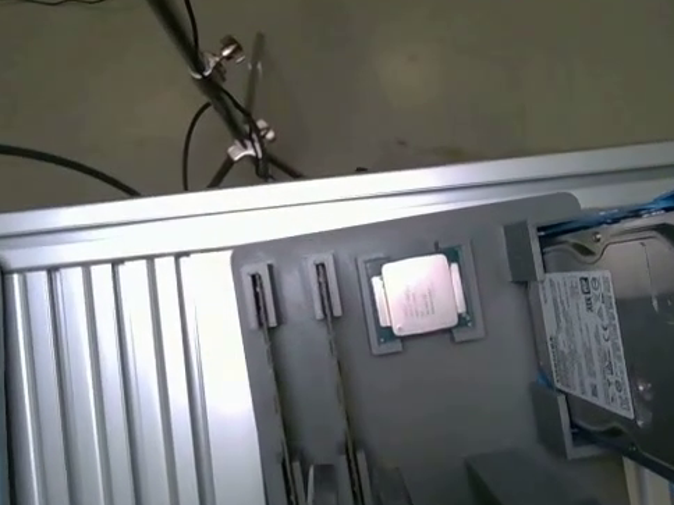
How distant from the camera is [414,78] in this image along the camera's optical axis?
122.4 cm

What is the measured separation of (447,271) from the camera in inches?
12.24

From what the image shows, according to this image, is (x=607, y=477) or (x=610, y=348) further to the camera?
(x=607, y=477)

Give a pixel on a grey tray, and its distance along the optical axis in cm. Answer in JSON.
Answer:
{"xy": [451, 411], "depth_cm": 31.8}

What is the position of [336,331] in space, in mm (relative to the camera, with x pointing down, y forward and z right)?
(46, 318, -1)

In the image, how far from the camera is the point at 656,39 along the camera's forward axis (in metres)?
1.25

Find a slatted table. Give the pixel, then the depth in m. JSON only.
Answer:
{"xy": [117, 381], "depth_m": 0.322}

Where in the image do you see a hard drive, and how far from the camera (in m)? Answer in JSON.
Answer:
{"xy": [634, 352], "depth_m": 0.217}

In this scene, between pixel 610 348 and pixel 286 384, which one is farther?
pixel 286 384

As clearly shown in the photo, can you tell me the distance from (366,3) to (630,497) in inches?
45.37

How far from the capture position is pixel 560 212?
325 mm

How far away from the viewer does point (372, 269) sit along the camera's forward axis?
31.4cm

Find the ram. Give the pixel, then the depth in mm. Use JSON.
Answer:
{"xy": [343, 381], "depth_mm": 317}

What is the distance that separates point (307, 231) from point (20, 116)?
3.713ft

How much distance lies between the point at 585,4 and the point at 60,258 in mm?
1297

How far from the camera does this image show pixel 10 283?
32.3cm

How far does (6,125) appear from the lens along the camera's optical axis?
1183 millimetres

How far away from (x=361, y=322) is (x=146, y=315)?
0.13 m

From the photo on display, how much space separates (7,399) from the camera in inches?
12.43

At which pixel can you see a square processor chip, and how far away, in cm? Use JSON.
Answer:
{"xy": [419, 294], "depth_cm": 31.0}

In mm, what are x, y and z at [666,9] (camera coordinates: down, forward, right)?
(-537, 1258, 726)

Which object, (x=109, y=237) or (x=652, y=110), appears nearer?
(x=109, y=237)
